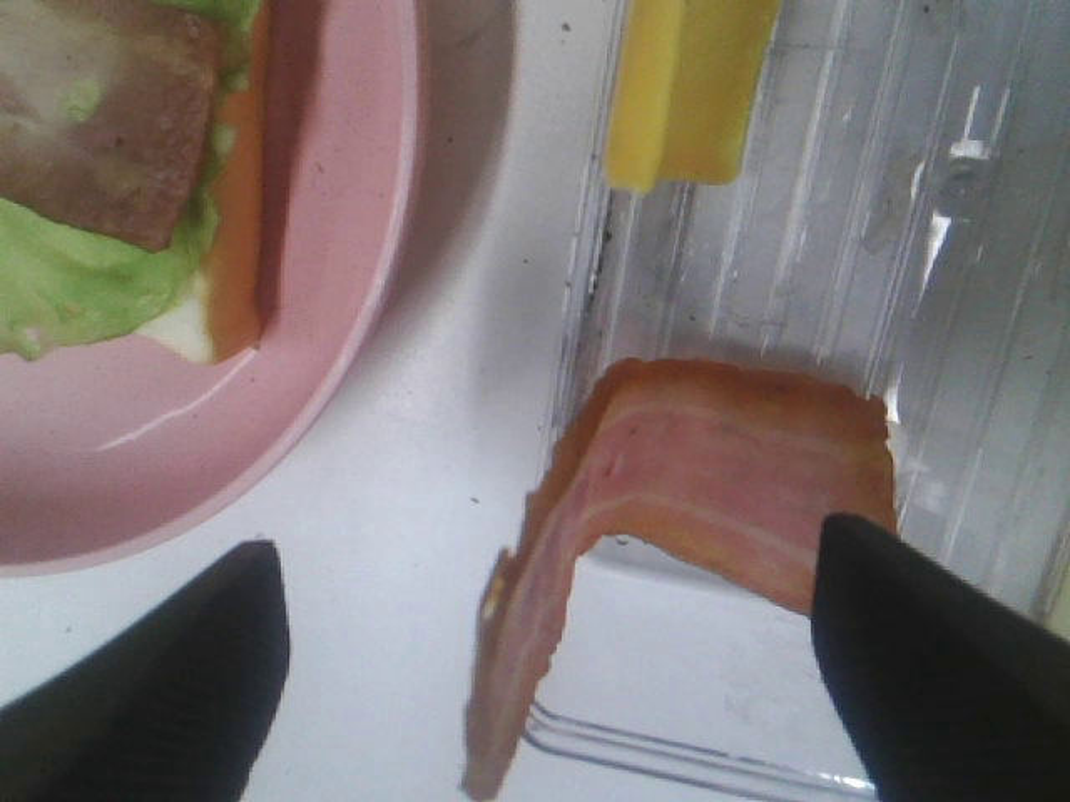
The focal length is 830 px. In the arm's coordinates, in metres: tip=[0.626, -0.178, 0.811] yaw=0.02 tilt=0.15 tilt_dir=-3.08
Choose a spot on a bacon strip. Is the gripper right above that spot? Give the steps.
Bacon strip: pixel (711, 460)
Going straight down, the gripper lands at: (575, 407)
Error right in the picture ≈ 0.028 m
Error up in the picture ≈ -0.001 m
Picture right, in the arm's axes = (cos(yaw), sin(yaw)) = (cos(0.02), sin(0.02)) = (1.000, 0.020)
Picture up, in the arm's axes = (-sin(yaw), cos(yaw)) = (-0.020, 1.000)
Move = error right · picture right + error up · picture up = 0.028 · (1.000, 0.020) + (-0.001) · (-0.020, 1.000) = (0.028, 0.000) m
Target = tip + move = (0.626, -0.178) + (0.028, 0.000) = (0.654, -0.178) m
Length of the move = √(0.028² + 0.000²) = 0.028 m
Lined up (within 0.02 m)? 0.028 ≥ 0.02, so no
